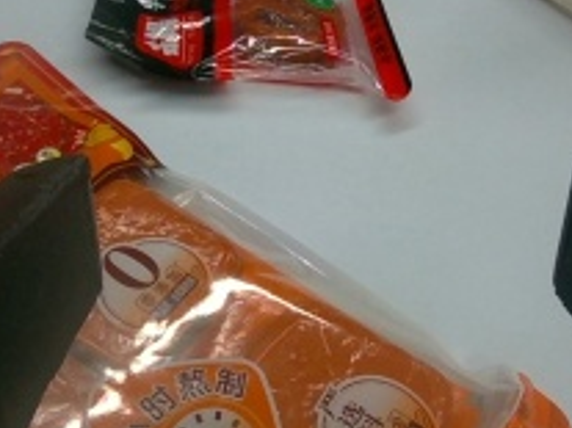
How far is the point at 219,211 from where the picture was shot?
0.758ft

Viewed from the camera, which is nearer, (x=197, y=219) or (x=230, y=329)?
(x=230, y=329)

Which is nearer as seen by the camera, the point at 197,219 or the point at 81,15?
the point at 197,219

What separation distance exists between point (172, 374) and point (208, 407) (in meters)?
0.014

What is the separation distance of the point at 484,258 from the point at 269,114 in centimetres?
11.6

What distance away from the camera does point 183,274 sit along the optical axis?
0.188 m

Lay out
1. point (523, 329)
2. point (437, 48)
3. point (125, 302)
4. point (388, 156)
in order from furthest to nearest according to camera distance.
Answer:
1. point (437, 48)
2. point (388, 156)
3. point (523, 329)
4. point (125, 302)

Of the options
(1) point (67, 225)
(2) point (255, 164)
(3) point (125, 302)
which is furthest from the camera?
(2) point (255, 164)

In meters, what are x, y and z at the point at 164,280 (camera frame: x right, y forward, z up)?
(-0.037, 0.186, -0.020)

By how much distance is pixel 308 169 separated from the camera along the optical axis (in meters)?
0.262

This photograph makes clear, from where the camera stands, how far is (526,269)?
248 mm

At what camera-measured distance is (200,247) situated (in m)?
0.198

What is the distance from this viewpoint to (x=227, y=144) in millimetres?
263

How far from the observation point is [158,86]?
28.1 centimetres

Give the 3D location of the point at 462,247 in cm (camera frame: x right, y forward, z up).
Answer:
(7.3, 24.8, -1.4)

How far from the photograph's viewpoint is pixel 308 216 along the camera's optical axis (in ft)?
0.798

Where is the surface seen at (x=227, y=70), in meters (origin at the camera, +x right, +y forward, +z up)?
(-0.027, 0.278, 0.067)

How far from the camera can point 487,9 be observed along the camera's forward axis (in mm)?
399

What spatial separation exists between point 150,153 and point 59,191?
0.530 ft

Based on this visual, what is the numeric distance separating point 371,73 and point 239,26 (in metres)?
0.069

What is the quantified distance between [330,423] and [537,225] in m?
0.153

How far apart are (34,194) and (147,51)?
20.3cm

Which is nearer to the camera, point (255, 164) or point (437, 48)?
point (255, 164)
